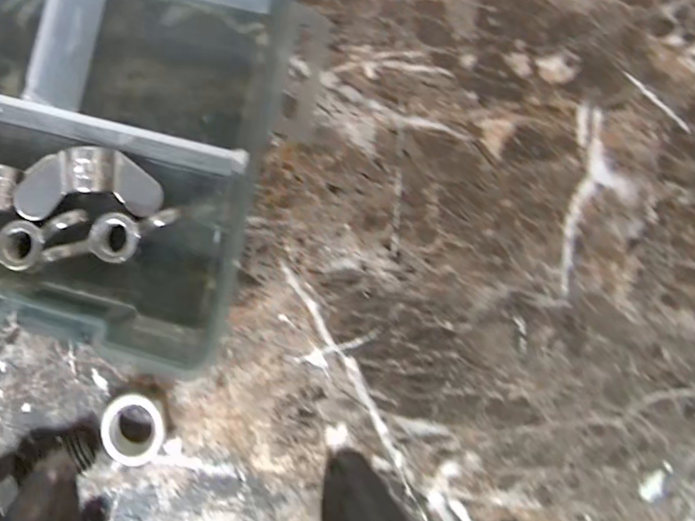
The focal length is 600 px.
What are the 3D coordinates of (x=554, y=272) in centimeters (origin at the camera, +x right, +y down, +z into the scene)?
(7.5, 0.2, 25.9)

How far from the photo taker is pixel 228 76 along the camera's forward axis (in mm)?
234

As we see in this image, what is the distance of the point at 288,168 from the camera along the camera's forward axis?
24.0cm

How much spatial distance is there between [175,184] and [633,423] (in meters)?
0.19

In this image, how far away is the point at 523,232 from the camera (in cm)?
25.7

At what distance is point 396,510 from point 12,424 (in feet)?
0.62

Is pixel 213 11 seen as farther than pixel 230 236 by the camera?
Yes

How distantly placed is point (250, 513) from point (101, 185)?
127mm

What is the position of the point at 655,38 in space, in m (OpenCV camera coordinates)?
(0.120, -0.086, 0.266)

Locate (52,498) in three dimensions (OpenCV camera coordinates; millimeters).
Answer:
(-40, 30, 81)

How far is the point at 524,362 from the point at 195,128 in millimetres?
149

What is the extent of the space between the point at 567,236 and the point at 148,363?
166 mm

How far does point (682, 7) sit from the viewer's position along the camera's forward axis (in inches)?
10.54

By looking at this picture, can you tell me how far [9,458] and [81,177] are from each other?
3.90 inches

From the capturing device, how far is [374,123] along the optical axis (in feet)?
0.81

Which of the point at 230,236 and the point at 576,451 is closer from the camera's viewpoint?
the point at 230,236

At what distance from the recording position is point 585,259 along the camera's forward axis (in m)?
0.26

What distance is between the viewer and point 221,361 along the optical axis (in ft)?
0.78

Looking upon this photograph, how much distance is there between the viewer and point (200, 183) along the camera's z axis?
0.23m

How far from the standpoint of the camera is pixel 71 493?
0.298 ft

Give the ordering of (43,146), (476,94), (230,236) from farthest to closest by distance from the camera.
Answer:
(476,94) > (43,146) > (230,236)

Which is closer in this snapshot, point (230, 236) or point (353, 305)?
point (230, 236)

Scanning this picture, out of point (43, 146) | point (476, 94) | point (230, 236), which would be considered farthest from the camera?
point (476, 94)
